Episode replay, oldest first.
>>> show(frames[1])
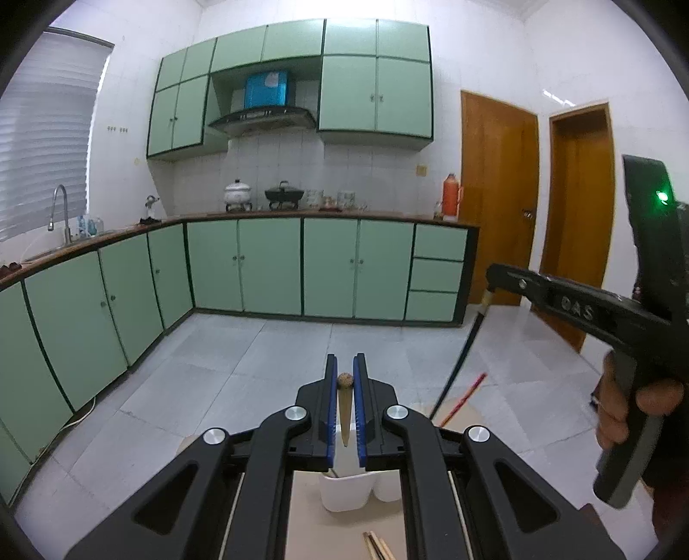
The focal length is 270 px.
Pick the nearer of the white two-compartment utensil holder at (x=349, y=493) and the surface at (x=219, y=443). surface at (x=219, y=443)
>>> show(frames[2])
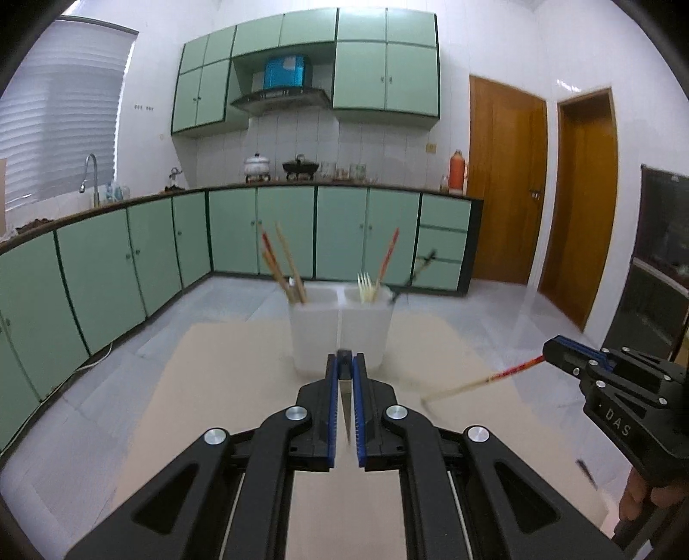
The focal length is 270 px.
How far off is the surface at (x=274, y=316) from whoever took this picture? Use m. 1.57
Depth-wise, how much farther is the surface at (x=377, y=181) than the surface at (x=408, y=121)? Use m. 0.43
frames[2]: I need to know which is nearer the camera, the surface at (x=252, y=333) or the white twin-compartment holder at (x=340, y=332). white twin-compartment holder at (x=340, y=332)
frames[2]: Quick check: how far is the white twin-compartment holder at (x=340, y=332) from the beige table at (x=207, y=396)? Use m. 0.22
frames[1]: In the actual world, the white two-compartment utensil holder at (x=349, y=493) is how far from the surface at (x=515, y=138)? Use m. 2.81
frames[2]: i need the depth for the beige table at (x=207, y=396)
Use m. 0.33
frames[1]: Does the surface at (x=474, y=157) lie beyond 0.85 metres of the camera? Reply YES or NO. YES
